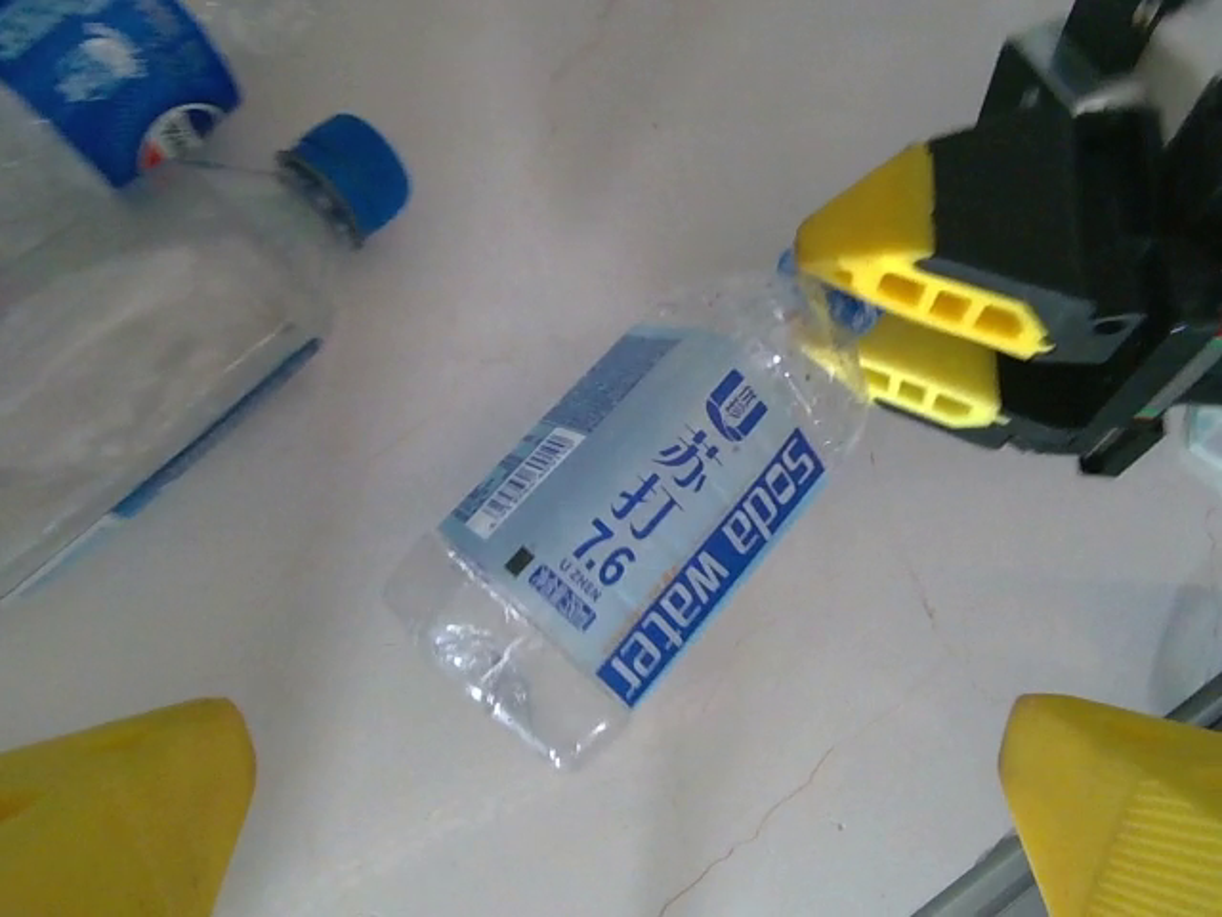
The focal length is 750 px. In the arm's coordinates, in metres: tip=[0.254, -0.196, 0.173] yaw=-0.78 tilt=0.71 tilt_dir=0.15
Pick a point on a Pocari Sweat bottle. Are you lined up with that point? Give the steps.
Pocari Sweat bottle: pixel (117, 86)
Where the gripper would land, going straight down: (474, 661)
Offset right in the picture ≈ -0.072 m
Offset up in the picture ≈ 0.126 m
Picture right, in the arm's axes = (cos(yaw), sin(yaw)) = (cos(-0.78), sin(-0.78)) = (0.711, -0.703)
Picture up, in the arm's axes = (-sin(yaw), cos(yaw)) = (0.703, 0.711)
Move = offset right × picture right + offset up × picture up = -0.072 × (0.711, -0.703) + 0.126 × (0.703, 0.711) = (0.037, 0.140) m
Target = tip + move = (0.254, -0.196) + (0.037, 0.140) = (0.291, -0.056) m
Length of the move = √(0.037² + 0.140²) = 0.145 m
Lined up (within 0.02 m)? 0.145 ≥ 0.02, so no
